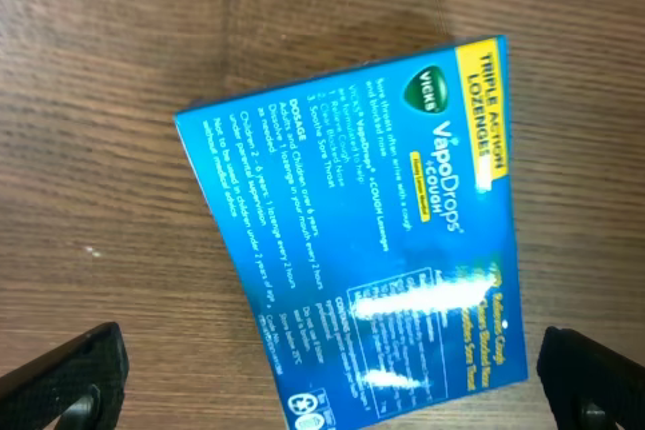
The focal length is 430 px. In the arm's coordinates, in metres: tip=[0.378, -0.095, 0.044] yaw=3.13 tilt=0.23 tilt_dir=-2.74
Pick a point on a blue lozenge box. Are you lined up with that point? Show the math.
Blue lozenge box: at (350, 160)
Going straight down, the gripper lands at: (327, 292)
Error right in the picture ≈ 0.006 m
Error up in the picture ≈ 0.036 m
Picture right, in the arm's axes = (cos(yaw), sin(yaw)) = (cos(3.13), sin(3.13)) = (-1.000, 0.012)
Picture up, in the arm's axes = (-sin(yaw), cos(yaw)) = (-0.012, -1.000)
Move = error right × picture right + error up × picture up = 0.006 × (-1.000, 0.012) + 0.036 × (-0.012, -1.000) = (-0.006, -0.036) m
New position = tip + move = (0.378, -0.095) + (-0.006, -0.036) = (0.372, -0.131) m
Length of the move = √((-0.006)² + (-0.036)²) = 0.036 m
Lined up (within 0.02 m)? 0.036 ≥ 0.02, so no
